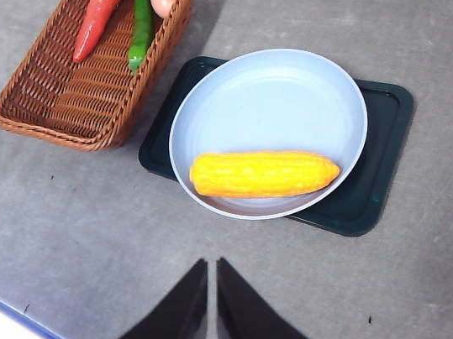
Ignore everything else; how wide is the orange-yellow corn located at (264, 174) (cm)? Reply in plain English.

The orange-yellow corn located at (264, 174) is approximately 4.3 centimetres in width.

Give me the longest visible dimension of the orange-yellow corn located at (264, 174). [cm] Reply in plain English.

The longest side of the orange-yellow corn located at (264, 174) is approximately 13.6 centimetres.

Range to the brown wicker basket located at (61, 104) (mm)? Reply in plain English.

The brown wicker basket located at (61, 104) appears at a camera distance of 517 millimetres.

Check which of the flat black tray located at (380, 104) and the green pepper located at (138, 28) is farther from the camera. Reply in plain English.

Comparing the flat black tray located at (380, 104) with the green pepper located at (138, 28), the object at greater depth is the green pepper.

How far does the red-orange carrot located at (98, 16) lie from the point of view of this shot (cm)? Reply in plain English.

The camera is separated from the red-orange carrot located at (98, 16) by 51.5 centimetres.

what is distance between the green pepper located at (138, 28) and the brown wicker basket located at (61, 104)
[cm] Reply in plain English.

Straight-line distance, the green pepper located at (138, 28) to the brown wicker basket located at (61, 104): 14.6 centimetres.

